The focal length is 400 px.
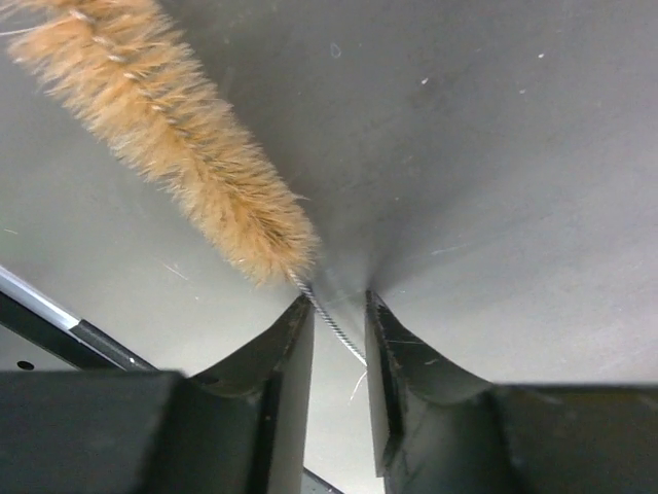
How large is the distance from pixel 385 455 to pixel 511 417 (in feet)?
0.12

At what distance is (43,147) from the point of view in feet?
0.36

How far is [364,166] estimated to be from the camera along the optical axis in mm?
115

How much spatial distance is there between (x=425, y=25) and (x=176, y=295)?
0.386ft

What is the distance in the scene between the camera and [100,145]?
10.9 centimetres

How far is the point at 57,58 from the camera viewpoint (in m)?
0.10

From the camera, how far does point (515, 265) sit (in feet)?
0.46

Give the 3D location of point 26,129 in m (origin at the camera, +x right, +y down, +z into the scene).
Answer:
(-0.083, -0.032, 0.106)

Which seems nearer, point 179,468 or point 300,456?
point 179,468

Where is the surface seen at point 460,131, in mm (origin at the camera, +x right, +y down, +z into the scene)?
(34, -32, 109)

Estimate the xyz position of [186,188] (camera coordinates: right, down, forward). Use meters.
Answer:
(-0.043, -0.017, 0.118)

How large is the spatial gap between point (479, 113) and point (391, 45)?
30 millimetres

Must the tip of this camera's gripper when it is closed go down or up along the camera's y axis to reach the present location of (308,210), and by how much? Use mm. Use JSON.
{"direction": "up", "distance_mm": 31}

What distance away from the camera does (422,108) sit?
10.5 centimetres

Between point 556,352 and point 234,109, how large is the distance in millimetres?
161

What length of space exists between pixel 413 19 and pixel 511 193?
0.194 feet

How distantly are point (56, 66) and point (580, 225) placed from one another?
0.16m

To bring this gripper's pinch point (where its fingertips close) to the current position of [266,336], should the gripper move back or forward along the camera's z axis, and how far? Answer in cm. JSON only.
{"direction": "back", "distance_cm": 5.2}

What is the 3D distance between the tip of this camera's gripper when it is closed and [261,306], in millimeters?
28

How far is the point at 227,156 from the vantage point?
11.0 cm

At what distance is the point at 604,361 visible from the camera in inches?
6.93

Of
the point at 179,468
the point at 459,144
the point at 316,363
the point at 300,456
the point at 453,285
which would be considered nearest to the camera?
the point at 179,468

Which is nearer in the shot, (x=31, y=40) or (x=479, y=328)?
(x=31, y=40)

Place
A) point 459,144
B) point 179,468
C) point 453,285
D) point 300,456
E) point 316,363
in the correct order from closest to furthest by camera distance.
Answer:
point 179,468 → point 300,456 → point 459,144 → point 453,285 → point 316,363

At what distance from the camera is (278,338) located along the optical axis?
96 mm

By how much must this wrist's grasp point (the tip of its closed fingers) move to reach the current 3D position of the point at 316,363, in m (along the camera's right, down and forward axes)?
(-0.009, 0.031, 0.024)

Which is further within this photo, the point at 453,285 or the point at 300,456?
the point at 453,285
